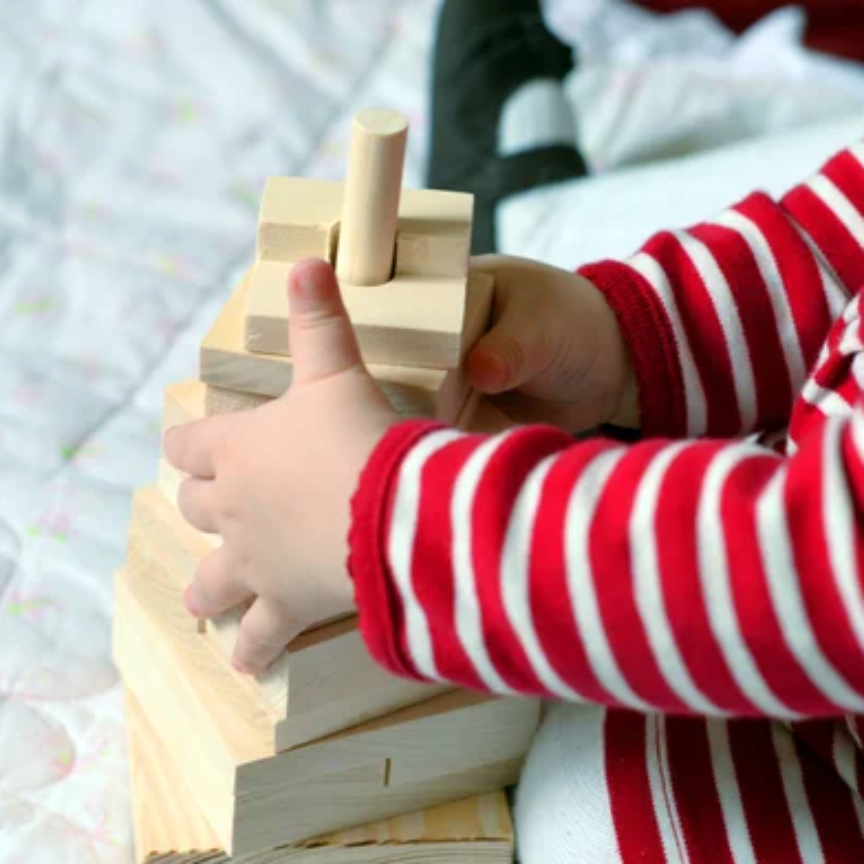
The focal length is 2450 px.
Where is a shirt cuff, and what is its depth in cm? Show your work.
Position in the image: (378, 543)
Endpoints: (378, 660), (391, 428)
Size in the image = √((391 - 378)² + (660 - 428)²) = 232 px
Actual size ≈ 5.3 cm
Distance from the camera = focal length · actual size / size in the image = 2450 · 5.3 / 232 = 56.0 cm
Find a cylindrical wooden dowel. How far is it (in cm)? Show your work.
Position in the image: (371, 199)
Endpoints: (360, 285), (382, 111)
Size in the image = √((382 - 360)² + (285 - 111)²) = 175 px
Actual size ≈ 4.2 cm
Distance from the camera = focal length · actual size / size in the image = 2450 · 4.2 / 175 = 58.8 cm
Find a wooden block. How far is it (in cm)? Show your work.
Position in the image: (311, 770)
Endpoints: (126, 686), (510, 783)
Size in the image = √((510 - 126)² + (783 - 686)²) = 396 px
Actual size ≈ 10.4 cm
Distance from the camera = focal length · actual size / size in the image = 2450 · 10.4 / 396 = 64.3 cm
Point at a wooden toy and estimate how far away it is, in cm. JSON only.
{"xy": [325, 686], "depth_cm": 61.9}
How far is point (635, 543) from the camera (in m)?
0.546
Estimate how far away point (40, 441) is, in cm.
80.0
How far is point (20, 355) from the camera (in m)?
0.839
